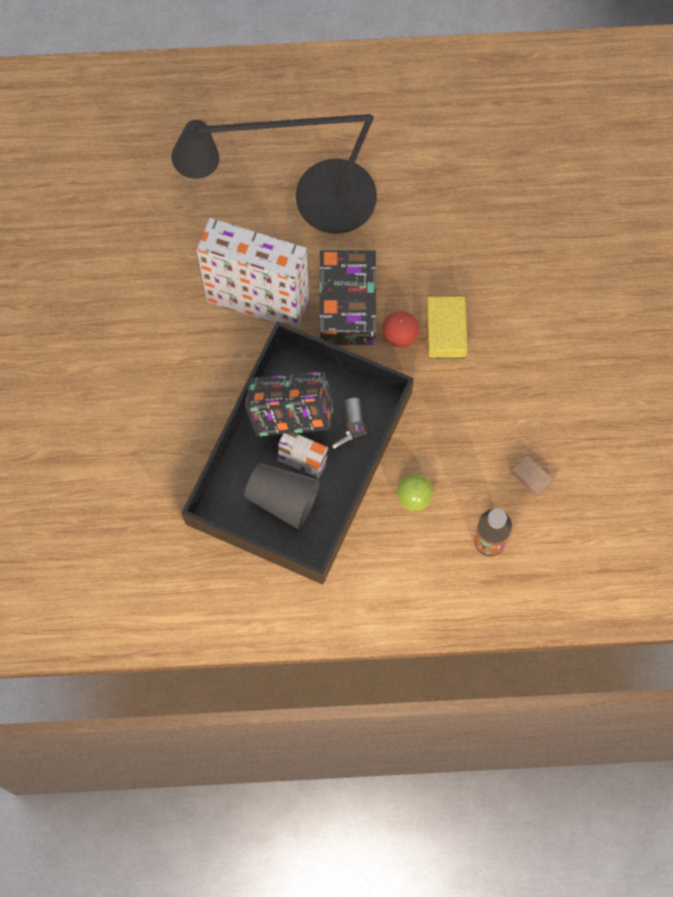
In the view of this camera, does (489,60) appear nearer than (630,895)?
Yes

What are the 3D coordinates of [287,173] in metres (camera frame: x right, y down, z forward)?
(-0.090, -0.507, 3.059)

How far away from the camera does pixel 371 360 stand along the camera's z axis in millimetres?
2865

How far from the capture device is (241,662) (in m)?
2.781

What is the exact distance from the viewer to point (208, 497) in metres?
2.866

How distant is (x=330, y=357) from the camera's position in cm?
292.2

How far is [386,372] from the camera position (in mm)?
2870

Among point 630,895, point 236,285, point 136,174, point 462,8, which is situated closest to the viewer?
point 236,285

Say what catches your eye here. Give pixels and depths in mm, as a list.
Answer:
- battery (355, 417): 2874 mm
- box (532, 476): 2855 mm

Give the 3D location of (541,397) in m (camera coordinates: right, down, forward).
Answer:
(0.360, -0.090, 2.922)

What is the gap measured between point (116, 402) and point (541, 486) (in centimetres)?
75.6

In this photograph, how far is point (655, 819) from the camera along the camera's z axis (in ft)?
11.102

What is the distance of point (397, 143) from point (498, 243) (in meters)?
0.273

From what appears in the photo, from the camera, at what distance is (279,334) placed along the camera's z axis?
9.588 ft

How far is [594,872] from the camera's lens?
3.352 meters

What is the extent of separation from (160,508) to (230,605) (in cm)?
21.0

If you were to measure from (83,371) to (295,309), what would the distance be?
0.398 metres

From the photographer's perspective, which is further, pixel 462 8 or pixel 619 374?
pixel 462 8
